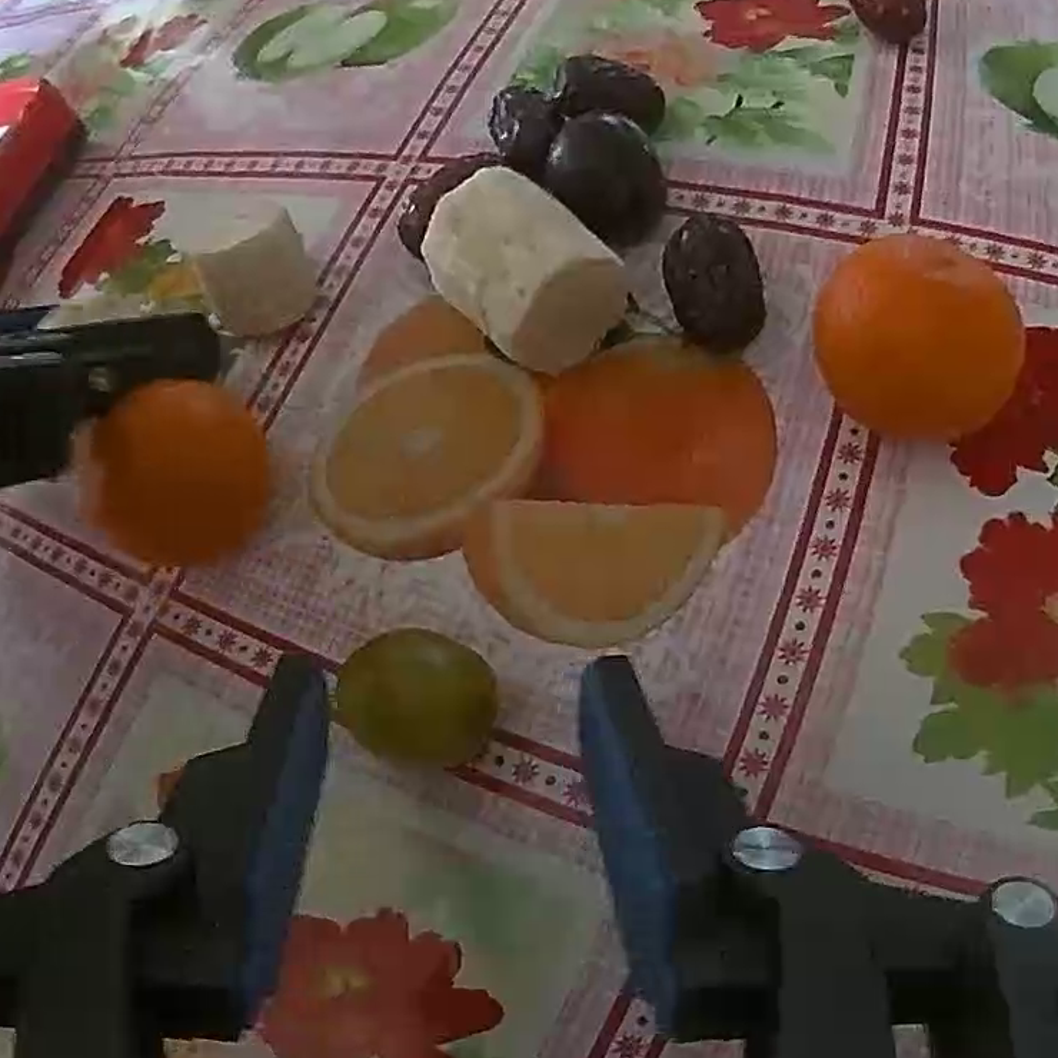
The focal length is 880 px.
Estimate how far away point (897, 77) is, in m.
0.180
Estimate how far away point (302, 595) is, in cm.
16.4
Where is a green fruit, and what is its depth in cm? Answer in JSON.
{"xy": [413, 691], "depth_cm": 13.1}
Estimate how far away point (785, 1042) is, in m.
0.052
